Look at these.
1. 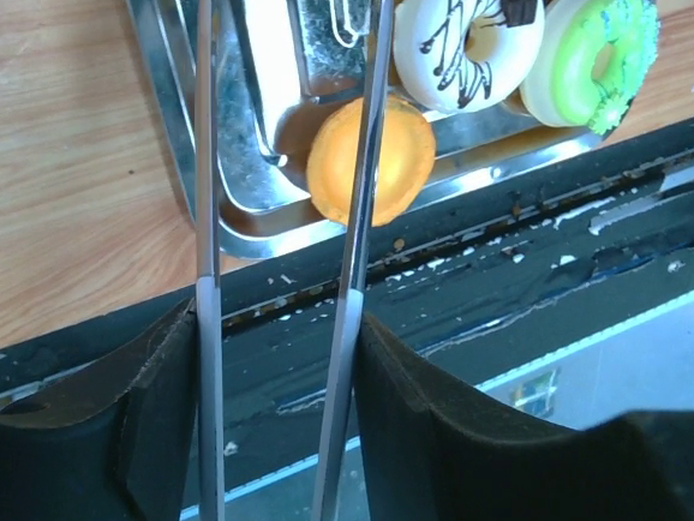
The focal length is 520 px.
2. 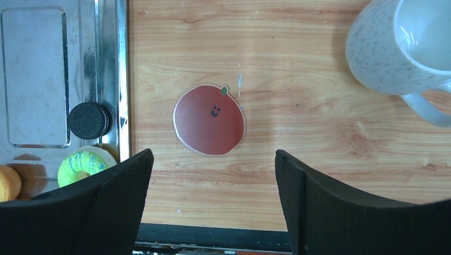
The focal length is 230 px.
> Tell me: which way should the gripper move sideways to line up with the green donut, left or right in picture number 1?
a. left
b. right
b
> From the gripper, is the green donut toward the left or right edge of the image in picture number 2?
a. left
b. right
a
